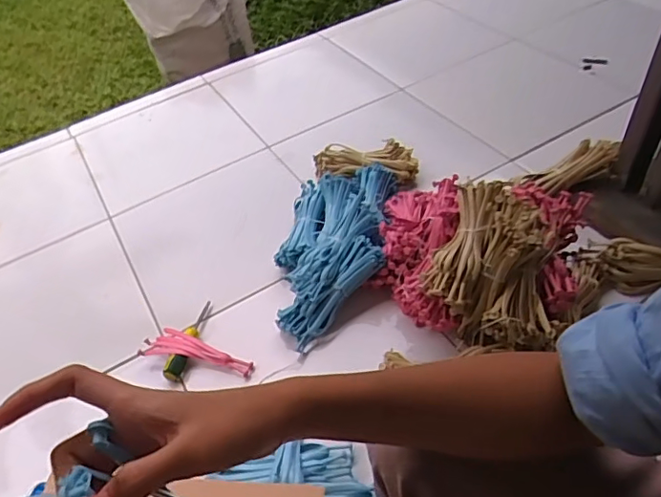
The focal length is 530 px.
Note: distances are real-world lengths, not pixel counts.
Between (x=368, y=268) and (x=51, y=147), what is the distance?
2.993 feet

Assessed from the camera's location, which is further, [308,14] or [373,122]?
[308,14]

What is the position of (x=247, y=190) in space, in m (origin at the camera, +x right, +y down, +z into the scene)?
(-0.179, -0.125, 1.159)

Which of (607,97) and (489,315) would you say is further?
(607,97)

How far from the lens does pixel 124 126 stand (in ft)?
4.495

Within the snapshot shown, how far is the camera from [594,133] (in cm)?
112.9

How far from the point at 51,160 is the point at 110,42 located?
3.774 ft

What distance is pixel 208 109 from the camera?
4.631 feet

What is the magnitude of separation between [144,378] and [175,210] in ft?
1.339

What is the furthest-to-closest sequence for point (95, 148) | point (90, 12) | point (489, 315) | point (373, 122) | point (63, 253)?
point (90, 12)
point (95, 148)
point (373, 122)
point (63, 253)
point (489, 315)

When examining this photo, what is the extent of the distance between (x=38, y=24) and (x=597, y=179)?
2.457m

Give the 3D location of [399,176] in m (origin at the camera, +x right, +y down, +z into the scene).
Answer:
(0.136, -0.142, 1.053)

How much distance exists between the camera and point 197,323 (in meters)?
0.920

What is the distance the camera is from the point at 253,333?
2.909 ft

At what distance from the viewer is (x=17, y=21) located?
2409 millimetres

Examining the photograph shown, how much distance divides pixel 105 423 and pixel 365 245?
2.093ft

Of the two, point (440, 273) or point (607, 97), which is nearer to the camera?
point (440, 273)

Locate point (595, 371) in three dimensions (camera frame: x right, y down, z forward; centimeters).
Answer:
(15.5, 7.2, 31.3)

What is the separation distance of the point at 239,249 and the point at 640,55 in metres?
1.051

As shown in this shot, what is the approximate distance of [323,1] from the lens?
206.2 centimetres

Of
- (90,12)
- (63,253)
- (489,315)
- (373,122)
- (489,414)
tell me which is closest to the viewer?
(489,414)

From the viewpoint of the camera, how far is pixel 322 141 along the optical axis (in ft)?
4.238

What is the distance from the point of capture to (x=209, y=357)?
33.56 inches
